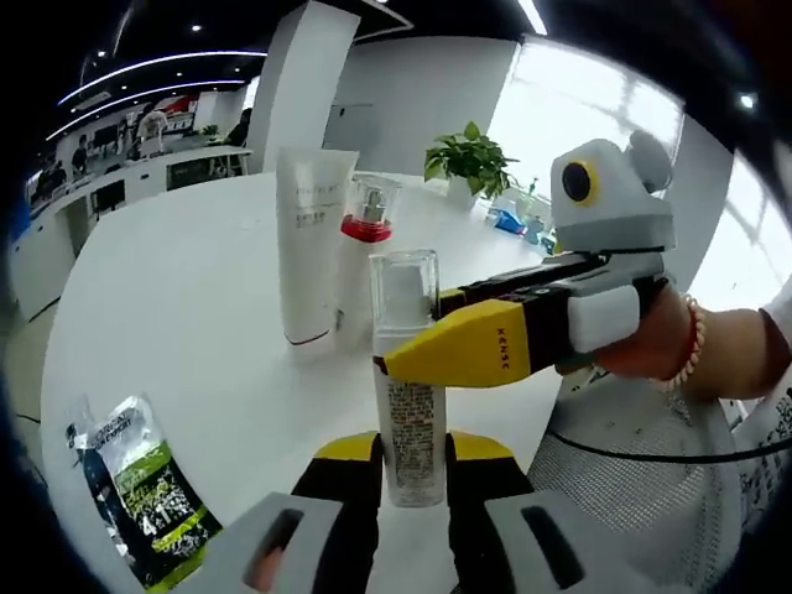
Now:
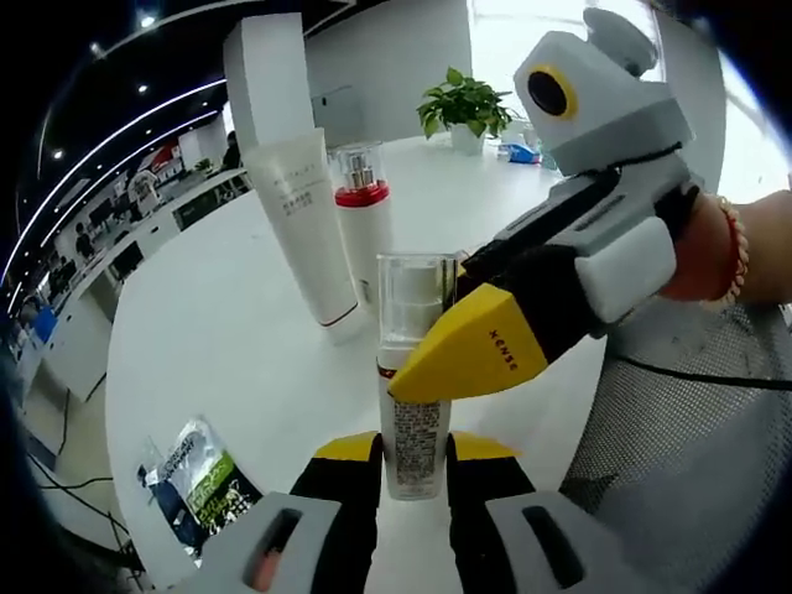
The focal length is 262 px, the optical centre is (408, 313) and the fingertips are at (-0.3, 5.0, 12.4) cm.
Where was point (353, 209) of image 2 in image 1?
[354, 240]
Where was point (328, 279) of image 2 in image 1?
[311, 299]
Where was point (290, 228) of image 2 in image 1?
[294, 240]
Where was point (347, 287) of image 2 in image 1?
[323, 313]
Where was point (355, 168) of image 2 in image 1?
[370, 202]
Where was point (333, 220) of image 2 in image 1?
[333, 245]
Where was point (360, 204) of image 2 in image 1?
[361, 238]
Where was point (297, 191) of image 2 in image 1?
[315, 207]
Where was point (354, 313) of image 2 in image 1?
[322, 339]
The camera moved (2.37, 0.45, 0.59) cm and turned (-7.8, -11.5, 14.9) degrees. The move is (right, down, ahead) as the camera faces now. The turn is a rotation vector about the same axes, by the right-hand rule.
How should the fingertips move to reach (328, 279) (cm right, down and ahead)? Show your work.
In image 1: (311, 299)
Lens distortion: small
Corrected for the turn = (311, 299) rotated by (7.8, 11.5, -14.9) degrees = (361, 283)
Disparity in x = 361 - 328 = 33 px
Pixels from centre = 361 - 408 = -47 px
Depth = (focal length · move right - pixels from centre · move ahead) / disparity = (262 · 2.37 - (-47) · 0.59) / 33 = (620.94 - (-27.73)) / 33 = 648.67 / 33 = 19.7 cm
Right of the camera ≈ -6.2 cm
Down from the camera ≈ -2.7 cm
From the fingertips = (right, down, depth) - fingertips = (-6.2, -2.7, 19.7) - (-0.3, 5.0, 12.4) = (-5.9, -7.7, 7.3) cm
If I closed now, would that point be between the fingertips? no
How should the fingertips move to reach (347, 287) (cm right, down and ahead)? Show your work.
In image 1: (323, 313)
Lens distortion: small
Corrected for the turn = (323, 313) rotated by (7.8, 11.5, -14.9) degrees = (376, 293)
Disparity in x = 376 - 347 = 29 px
Pixels from centre = 376 - 408 = -32 px
Depth = (focal length · move right - pixels from centre · move ahead) / disparity = (262 · 2.37 - (-32) · 0.59) / 29 = (620.94 - (-18.88)) / 29 = 639.82 / 29 = 22.1 cm
Right of the camera ≈ -5.3 cm
Down from the camera ≈ -2.2 cm
From the fingertips = (right, down, depth) - fingertips = (-5.3, -2.2, 22.1) - (-0.3, 5.0, 12.4) = (-5.0, -7.2, 9.7) cm
If I closed now, would that point be between the fingertips? no
